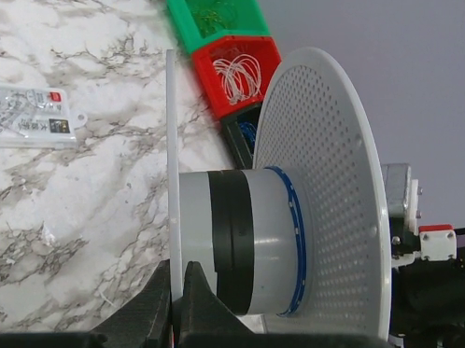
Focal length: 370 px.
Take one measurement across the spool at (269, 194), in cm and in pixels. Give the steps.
Actual size ≈ 6.8 cm
Edges: (169, 196), (384, 192)
Apparent size = √((384 − 169)² + (196 − 192)²) = 215 px
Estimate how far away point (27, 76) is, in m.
0.46
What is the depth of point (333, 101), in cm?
14.6
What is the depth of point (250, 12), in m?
0.70
